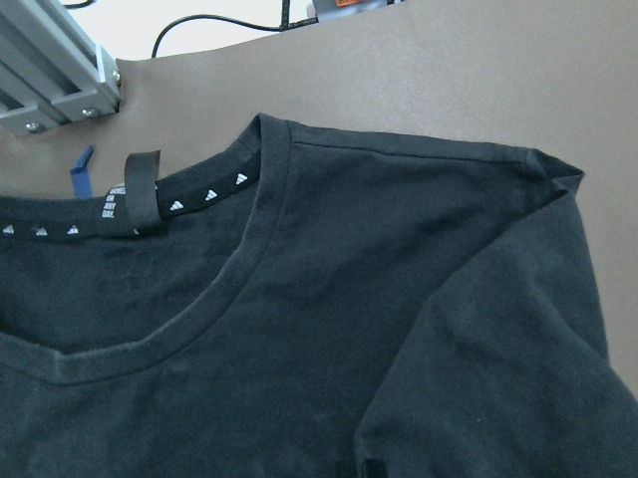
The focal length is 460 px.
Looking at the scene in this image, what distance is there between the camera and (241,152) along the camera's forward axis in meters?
0.254

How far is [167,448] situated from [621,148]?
0.279 m

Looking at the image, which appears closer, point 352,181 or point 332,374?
point 332,374

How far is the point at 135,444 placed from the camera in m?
0.223

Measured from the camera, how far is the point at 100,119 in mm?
267

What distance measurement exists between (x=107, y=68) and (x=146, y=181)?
0.231ft

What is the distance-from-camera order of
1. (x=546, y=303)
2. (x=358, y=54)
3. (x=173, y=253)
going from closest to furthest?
(x=546, y=303) < (x=173, y=253) < (x=358, y=54)

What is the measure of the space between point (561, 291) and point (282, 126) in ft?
0.539

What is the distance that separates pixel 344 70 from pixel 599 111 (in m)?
0.143

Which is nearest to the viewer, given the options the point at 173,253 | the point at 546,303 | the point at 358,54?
the point at 546,303

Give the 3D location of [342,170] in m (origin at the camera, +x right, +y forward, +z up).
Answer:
(0.012, 0.248, 0.036)

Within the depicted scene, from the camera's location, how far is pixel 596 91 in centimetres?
25.6

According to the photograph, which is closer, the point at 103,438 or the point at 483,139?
the point at 103,438

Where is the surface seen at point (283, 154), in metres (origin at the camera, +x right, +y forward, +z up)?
(-0.020, 0.247, 0.044)

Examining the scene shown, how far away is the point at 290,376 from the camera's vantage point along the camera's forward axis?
0.745 feet

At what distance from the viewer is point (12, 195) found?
260 millimetres

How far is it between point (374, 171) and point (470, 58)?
3.59 inches

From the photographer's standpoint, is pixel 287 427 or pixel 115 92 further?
pixel 115 92

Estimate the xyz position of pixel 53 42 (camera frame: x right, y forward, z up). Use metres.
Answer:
(-0.123, 0.211, 0.090)

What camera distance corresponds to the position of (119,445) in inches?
8.77

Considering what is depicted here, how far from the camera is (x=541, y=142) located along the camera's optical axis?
0.823 ft

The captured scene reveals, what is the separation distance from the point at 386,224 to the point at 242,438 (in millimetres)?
128

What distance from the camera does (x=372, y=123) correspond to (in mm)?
261
